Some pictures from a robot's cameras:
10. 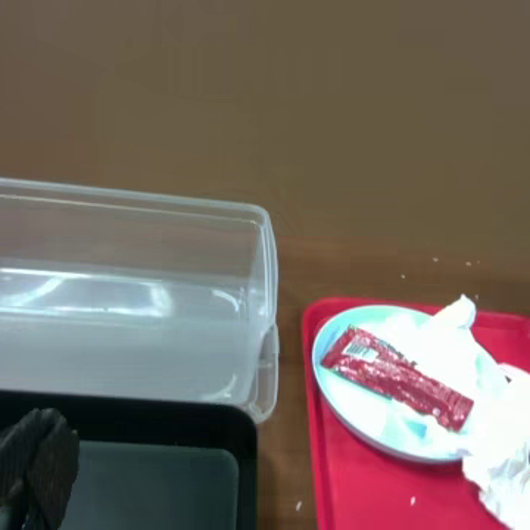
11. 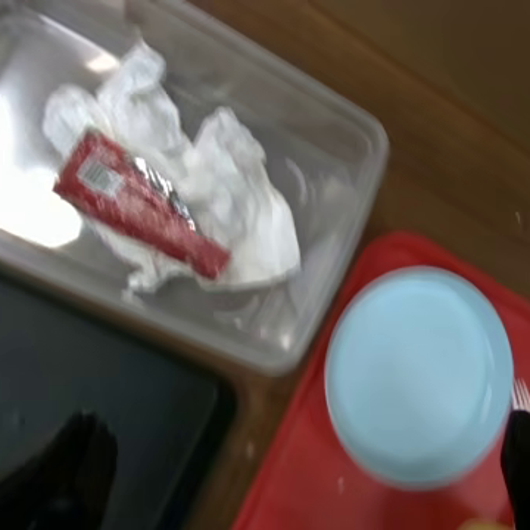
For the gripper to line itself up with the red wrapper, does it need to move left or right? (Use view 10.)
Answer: right
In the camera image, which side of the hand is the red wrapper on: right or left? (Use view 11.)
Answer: left
